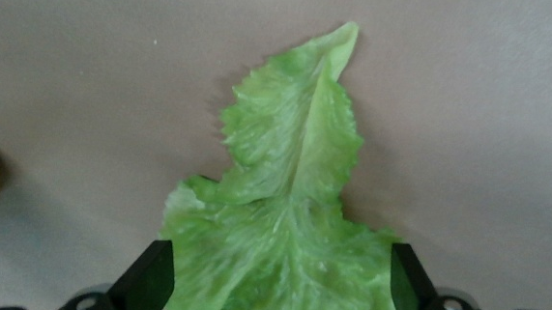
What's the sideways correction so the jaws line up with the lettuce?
0.2 inches to the left
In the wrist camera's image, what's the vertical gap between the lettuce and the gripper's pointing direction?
0.5 inches down
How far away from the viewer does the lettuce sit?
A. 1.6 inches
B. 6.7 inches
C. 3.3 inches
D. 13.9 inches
B
